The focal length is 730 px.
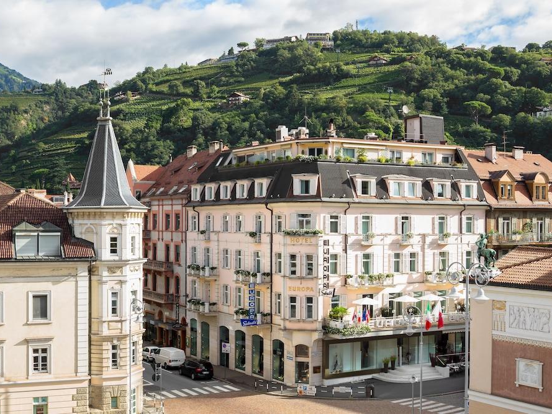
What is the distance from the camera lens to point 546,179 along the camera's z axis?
60698mm

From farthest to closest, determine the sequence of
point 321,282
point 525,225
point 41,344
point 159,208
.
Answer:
point 159,208 → point 525,225 → point 321,282 → point 41,344

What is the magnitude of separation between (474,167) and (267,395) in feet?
82.9

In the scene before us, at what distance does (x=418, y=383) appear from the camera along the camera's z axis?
50.3m

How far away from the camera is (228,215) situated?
5817 cm

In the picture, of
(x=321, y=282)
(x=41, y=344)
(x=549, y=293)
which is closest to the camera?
(x=549, y=293)

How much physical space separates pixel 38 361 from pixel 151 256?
1249 inches

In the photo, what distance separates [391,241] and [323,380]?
36.3 feet

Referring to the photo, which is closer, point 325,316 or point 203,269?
point 325,316

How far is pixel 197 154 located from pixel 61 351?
36590 millimetres

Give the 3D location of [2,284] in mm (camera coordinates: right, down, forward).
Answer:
(-14662, 4156, 39245)

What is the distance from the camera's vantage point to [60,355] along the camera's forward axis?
40.0 m

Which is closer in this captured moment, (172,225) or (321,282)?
(321,282)

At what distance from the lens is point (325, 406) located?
149 feet

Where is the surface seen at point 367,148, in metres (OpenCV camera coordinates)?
(6.86, -4.39, 55.19)

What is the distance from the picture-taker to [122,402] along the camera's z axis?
134 ft

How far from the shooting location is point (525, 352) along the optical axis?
3030 centimetres

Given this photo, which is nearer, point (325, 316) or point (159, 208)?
point (325, 316)

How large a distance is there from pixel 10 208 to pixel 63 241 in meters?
3.63

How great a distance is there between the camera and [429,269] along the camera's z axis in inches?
2163

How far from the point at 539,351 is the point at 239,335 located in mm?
29783

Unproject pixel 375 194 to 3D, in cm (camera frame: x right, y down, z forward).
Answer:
(708, -89, 5235)

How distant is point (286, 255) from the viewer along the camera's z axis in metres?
50.7
